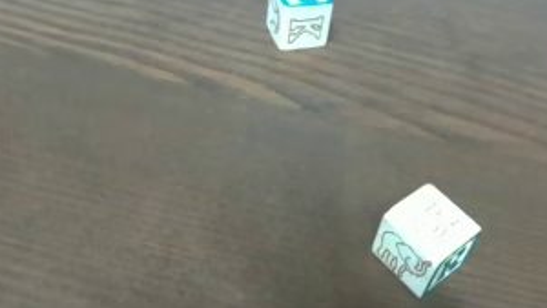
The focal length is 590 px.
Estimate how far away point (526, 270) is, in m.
0.27
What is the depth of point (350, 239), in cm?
26.5
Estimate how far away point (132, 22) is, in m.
0.34
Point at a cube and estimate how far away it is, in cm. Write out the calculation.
Pixel: (425, 239)
Edge pixels: (393, 270), (456, 207)
Size in the image = √((456 - 393)² + (270 - 207)²) = 89 px
True size ≈ 3.7 cm
Distance from the camera = focal length · true size / size in the image = 590 · 3.7 / 89 = 24.5 cm
